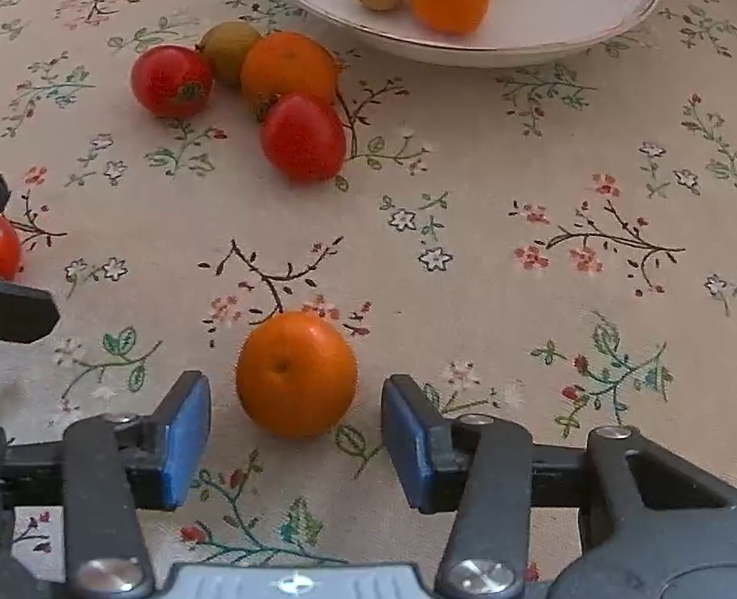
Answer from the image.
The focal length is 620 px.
<question>What's the range from the camera to the spot at pixel (102, 338)? Report lengths in centimetres. Just the number.</question>
<answer>18.4</answer>
<question>Camera distance of the spot at pixel (628, 181)? Report lengths in centimetres. Just the number.</question>
<answer>21.3</answer>
<question>how far away is the spot at pixel (259, 281) from the camera in this shot
Report lengths in centimetres. Just the number.</question>
<answer>19.6</answer>
<question>Which of the spot at pixel (587, 124) and the spot at pixel (580, 340) is at the greater distance from the camera?</question>
<answer>spot at pixel (587, 124)</answer>
